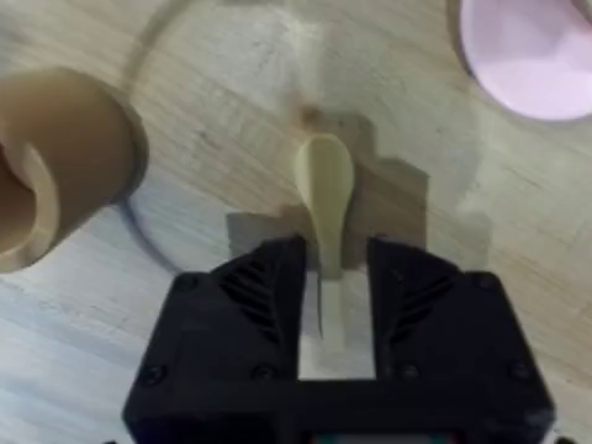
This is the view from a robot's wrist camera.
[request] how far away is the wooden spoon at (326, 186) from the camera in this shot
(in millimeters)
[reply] around 202 mm
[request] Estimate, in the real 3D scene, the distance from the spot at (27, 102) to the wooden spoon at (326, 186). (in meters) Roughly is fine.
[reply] around 0.11 m
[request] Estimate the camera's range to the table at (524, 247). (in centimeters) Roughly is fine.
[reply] around 20 cm
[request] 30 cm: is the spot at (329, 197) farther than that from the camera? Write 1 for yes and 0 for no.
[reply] 0
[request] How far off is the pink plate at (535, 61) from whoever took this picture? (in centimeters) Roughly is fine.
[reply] around 16 cm
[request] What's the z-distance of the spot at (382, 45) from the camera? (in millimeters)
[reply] around 169 mm
